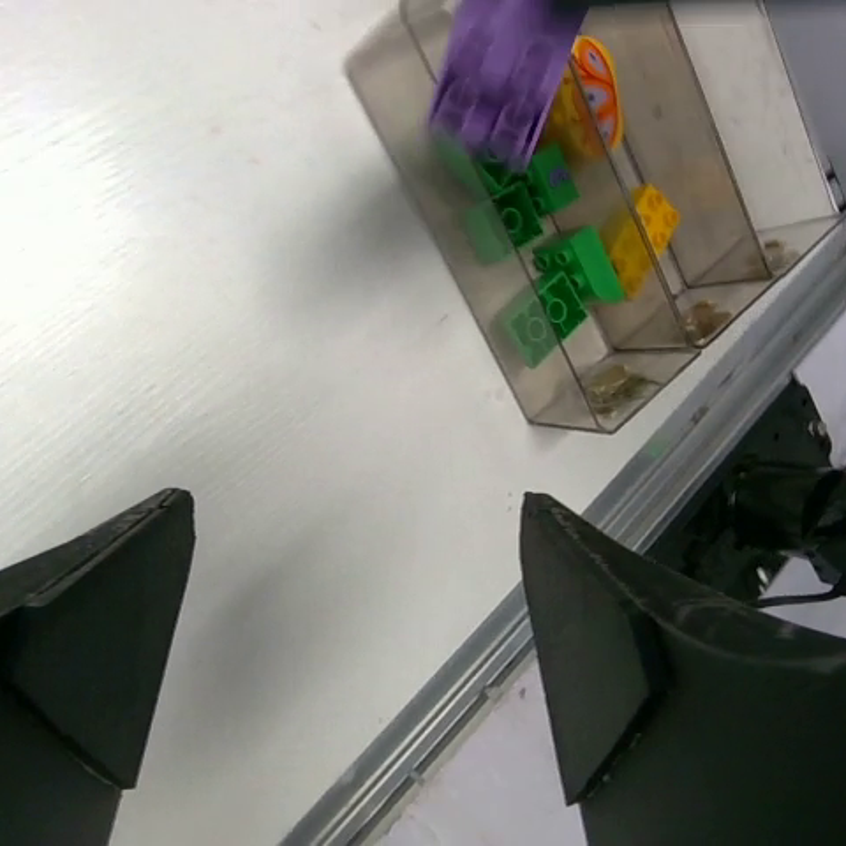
Relative to the jaws, the side-to-side position of the green lego at (577, 254) is 4 in to the right.
The along-axis distance from the fingertips to the green lego at (577, 254) works out to 9 in.
